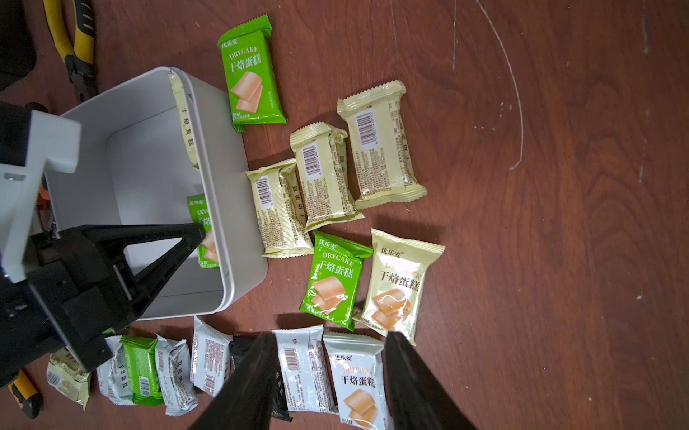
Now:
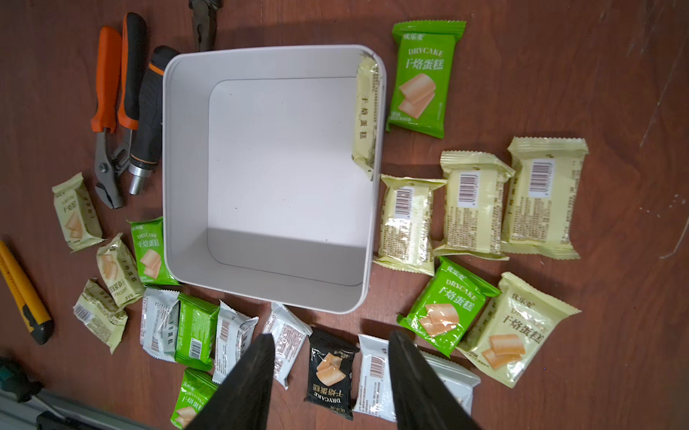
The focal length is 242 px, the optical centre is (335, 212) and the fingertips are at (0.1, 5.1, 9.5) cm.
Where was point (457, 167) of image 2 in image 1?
[299, 145]
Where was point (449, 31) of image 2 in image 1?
[257, 27]
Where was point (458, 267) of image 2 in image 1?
[330, 237]
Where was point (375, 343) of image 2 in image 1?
[286, 335]
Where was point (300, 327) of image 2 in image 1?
[219, 338]
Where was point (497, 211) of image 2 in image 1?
[338, 173]
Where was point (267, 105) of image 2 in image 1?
[146, 144]
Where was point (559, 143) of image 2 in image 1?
[378, 91]
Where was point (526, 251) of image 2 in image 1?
[379, 202]
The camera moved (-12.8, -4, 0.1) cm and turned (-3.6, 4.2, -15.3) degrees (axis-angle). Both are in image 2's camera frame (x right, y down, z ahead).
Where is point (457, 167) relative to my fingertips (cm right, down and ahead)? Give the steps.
Match in image 1: (299, 145)
Lens distortion: small
Without the rotation = (299, 145) rotated by (3.6, -4.2, 15.3) degrees = (302, 118)
Shift in x = 302 - 457 = -155 px
Pixels from centre = 302 - 335 = -33 px
Depth = (focal length × move right - pixels from centre × move ahead) / shift = (242 × (-12.8) - (-33) × 0.1) / (-155) = (-3097.6 - (-3.3)) / (-155) = -3094.3 / (-155) = 20.0 cm
Right of the camera ≈ 10.1 cm
Down from the camera ≈ -3.5 cm
Offset = (right, down, depth) - fingertips = (10.1, -3.5, 20.0) - (0.1, 5.1, 9.5) = (10.0, -8.6, 10.5) cm
Between the fingers? no
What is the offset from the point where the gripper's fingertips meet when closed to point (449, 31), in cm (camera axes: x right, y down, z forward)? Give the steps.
Match in image 1: (257, 27)
Lens distortion: small
Without the rotation = (257, 27) rotated by (3.6, -4.2, 15.3) degrees = (291, -20)
Shift in x = 291 - 449 = -158 px
Pixels from centre = 291 - 335 = -44 px
Depth = (focal length × move right - pixels from centre × move ahead) / shift = (242 × (-12.8) - (-44) × 0.1) / (-158) = (-3097.6 - (-4.4)) / (-158) = -3093.2 / (-158) = 19.6 cm
Right of the camera ≈ 9.3 cm
Down from the camera ≈ -13.8 cm
Offset = (right, down, depth) - fingertips = (9.3, -13.8, 19.6) - (0.1, 5.1, 9.5) = (9.2, -18.9, 10.1) cm
Between the fingers? no
